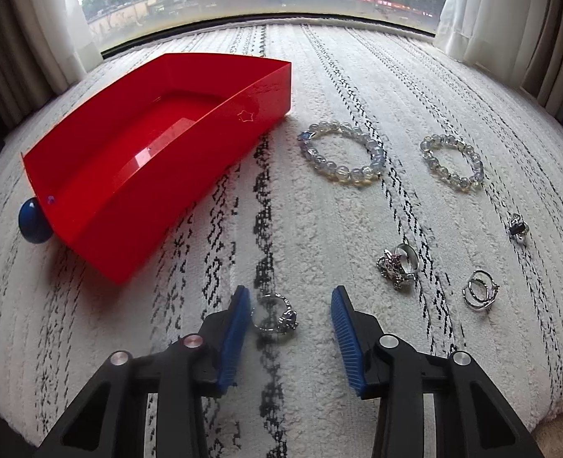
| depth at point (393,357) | 6.8 cm |
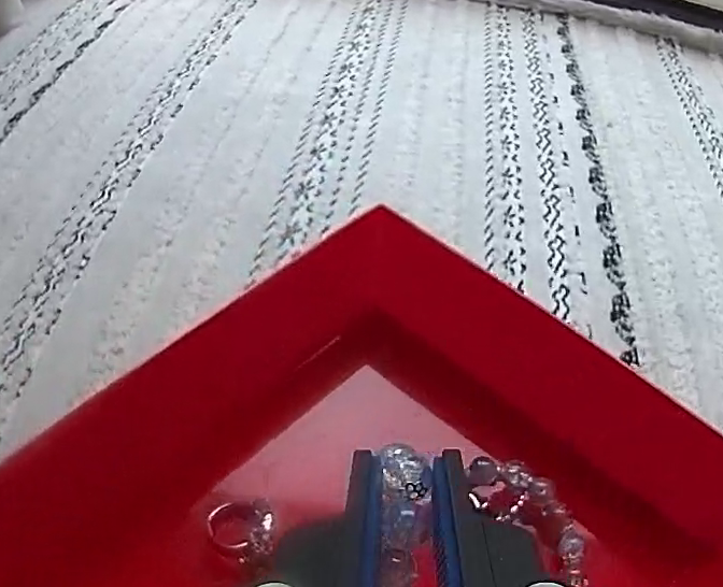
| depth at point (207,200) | 32.5 cm |
